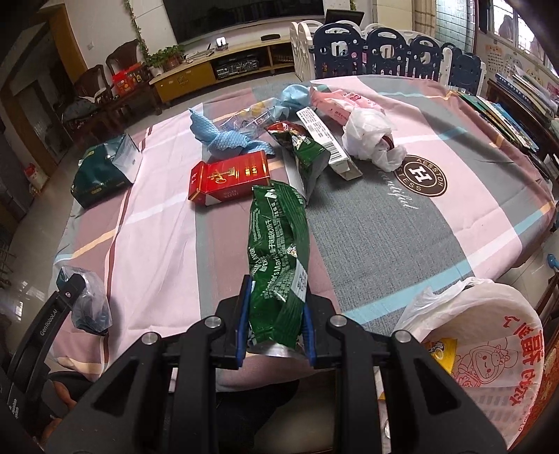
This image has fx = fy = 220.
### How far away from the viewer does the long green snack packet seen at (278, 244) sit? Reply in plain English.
Seen from the camera, the long green snack packet seen at (278, 244) lies at a depth of 12.6 cm.

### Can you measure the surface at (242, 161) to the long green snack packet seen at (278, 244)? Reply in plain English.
The vector from the surface at (242, 161) to the long green snack packet seen at (278, 244) has a length of 16.9 cm.

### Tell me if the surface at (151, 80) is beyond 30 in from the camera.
yes

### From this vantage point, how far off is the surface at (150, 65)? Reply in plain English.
Relative to the camera, the surface at (150, 65) sits at a depth of 142.4 cm.

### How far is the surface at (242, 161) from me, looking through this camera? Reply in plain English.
In this image, the depth of the surface at (242, 161) is roughly 26.0 cm.

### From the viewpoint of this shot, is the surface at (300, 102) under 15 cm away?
no

